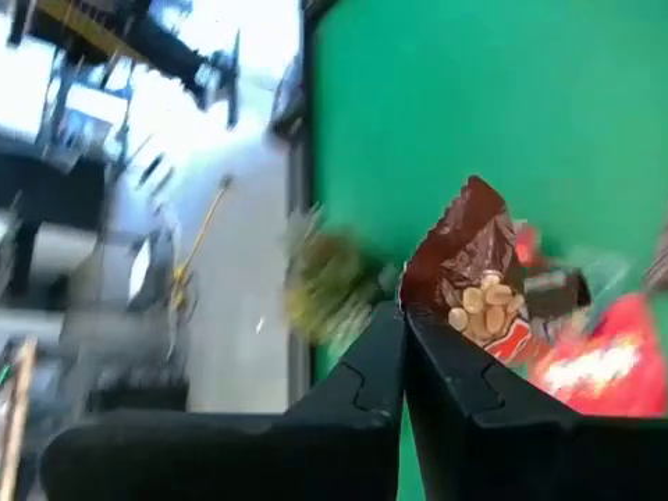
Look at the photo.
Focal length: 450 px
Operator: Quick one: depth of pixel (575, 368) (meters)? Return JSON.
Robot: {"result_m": 0.29}
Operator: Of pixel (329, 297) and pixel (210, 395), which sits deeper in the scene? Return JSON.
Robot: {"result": "pixel (210, 395)"}
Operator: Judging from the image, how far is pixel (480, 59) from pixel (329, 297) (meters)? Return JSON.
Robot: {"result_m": 0.26}
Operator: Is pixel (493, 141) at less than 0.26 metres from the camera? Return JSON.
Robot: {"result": false}
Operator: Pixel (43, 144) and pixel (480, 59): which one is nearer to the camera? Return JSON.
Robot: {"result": "pixel (480, 59)"}
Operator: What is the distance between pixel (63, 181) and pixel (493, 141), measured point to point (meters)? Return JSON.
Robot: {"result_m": 4.20}
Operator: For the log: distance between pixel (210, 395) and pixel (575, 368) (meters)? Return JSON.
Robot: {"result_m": 2.56}
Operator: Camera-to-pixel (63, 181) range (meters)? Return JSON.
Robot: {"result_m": 3.81}
